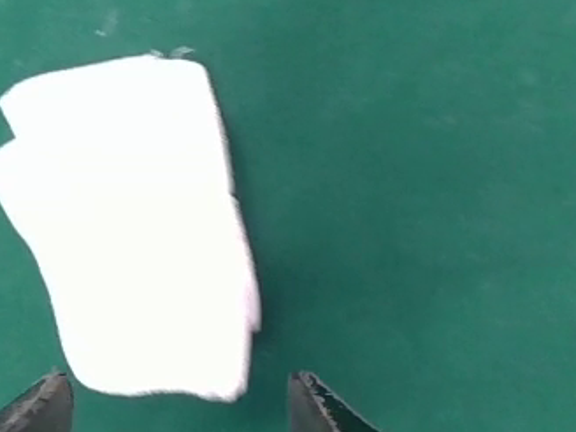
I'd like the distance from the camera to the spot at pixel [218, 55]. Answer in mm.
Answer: It's about 153 millimeters away.
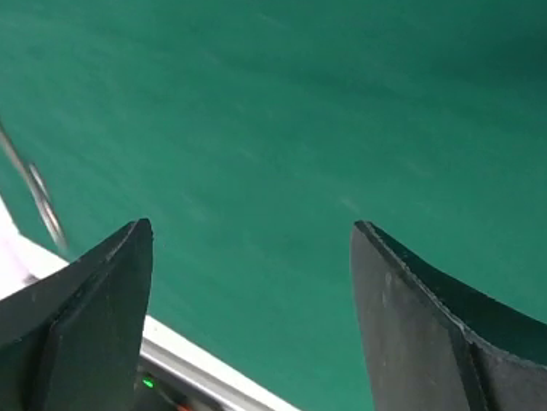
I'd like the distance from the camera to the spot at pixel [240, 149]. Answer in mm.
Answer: It's about 263 millimeters away.
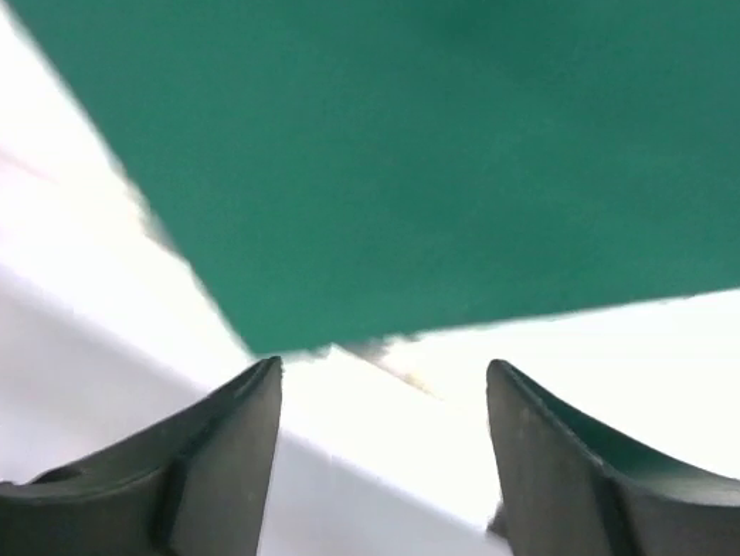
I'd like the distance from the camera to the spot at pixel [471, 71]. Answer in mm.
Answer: It's about 211 millimeters away.
